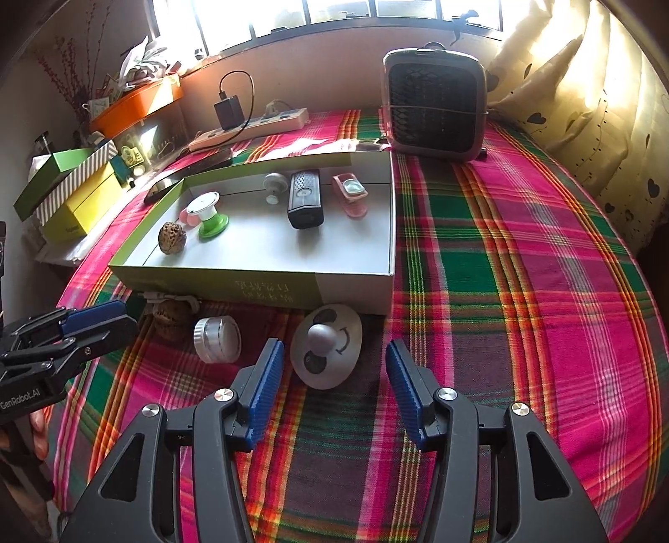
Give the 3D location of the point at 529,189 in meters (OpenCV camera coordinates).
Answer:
(0.214, -0.099, 0.207)

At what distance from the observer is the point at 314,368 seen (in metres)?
0.11

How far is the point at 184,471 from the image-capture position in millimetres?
95

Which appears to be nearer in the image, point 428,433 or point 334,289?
point 428,433

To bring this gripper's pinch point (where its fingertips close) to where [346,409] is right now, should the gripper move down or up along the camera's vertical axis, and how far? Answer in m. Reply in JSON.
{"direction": "down", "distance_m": 0.027}

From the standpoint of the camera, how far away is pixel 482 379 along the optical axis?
0.11 m

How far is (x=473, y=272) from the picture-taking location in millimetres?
153

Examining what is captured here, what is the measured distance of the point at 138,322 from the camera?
0.553 feet

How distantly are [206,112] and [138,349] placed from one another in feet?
2.11

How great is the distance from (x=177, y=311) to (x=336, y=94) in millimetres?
539

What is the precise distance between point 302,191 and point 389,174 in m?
0.08

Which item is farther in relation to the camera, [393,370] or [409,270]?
[409,270]

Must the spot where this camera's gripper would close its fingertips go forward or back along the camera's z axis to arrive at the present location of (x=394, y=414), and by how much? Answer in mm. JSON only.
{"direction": "back", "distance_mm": 20}

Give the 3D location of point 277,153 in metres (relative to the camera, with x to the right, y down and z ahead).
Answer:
(-0.077, -0.174, 0.318)

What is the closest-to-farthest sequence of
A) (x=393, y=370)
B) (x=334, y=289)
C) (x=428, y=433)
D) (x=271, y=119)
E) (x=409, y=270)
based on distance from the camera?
(x=428, y=433) → (x=393, y=370) → (x=334, y=289) → (x=409, y=270) → (x=271, y=119)

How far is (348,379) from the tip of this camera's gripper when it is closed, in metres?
0.02

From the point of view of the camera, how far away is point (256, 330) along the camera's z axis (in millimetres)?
151

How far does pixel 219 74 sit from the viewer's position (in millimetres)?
434

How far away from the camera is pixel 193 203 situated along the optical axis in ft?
0.67

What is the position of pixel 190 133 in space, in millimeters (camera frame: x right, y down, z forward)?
(-402, -416, 558)

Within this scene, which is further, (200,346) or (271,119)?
(271,119)

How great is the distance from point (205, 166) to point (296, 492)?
1.313ft

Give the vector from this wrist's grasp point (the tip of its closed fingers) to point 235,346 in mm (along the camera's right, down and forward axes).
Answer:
(-56, 0, 4)

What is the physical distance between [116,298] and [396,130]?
348 mm

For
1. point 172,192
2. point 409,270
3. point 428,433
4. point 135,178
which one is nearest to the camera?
point 428,433

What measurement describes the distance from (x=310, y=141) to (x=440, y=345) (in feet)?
1.08

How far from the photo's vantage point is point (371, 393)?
118mm
